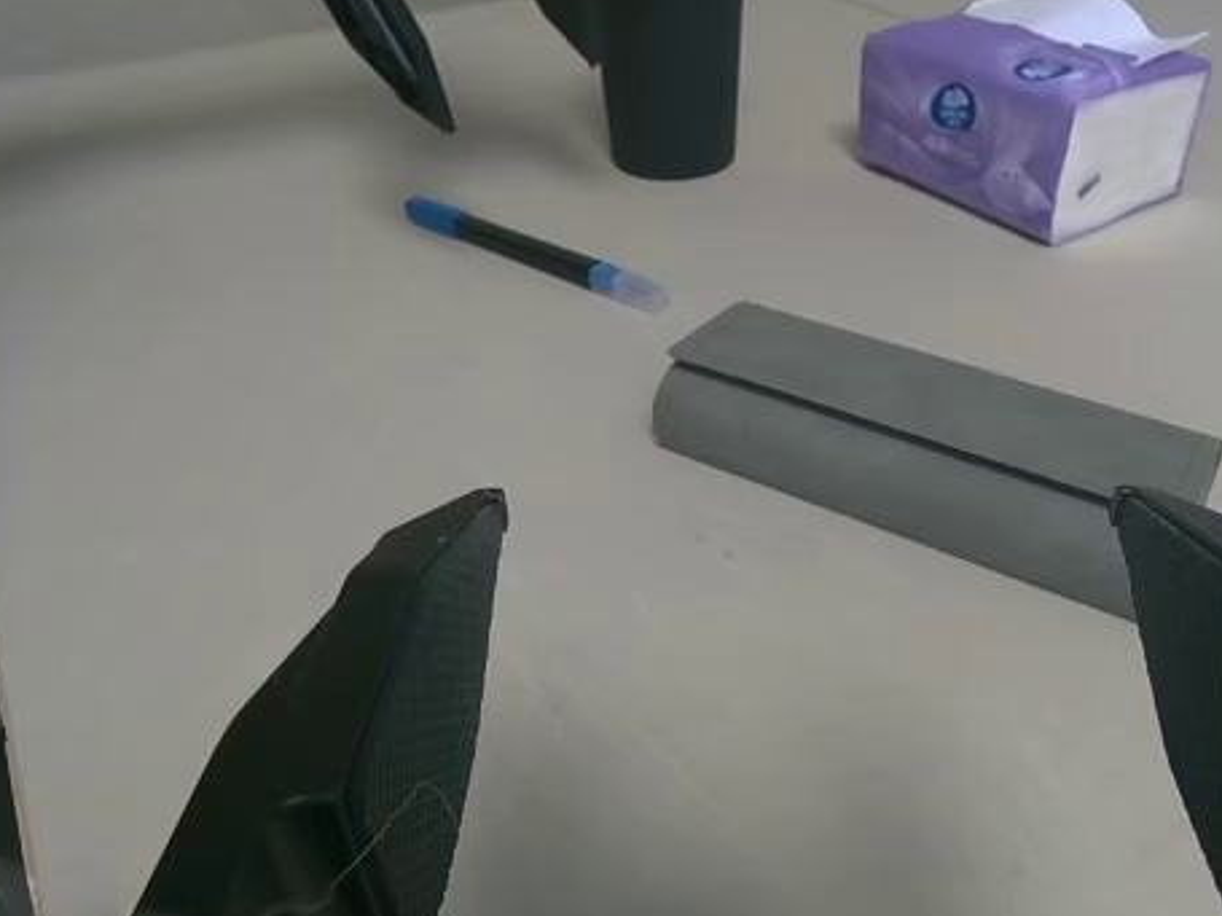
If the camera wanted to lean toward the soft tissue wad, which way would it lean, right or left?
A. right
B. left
A
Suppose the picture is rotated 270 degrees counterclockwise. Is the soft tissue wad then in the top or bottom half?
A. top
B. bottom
B
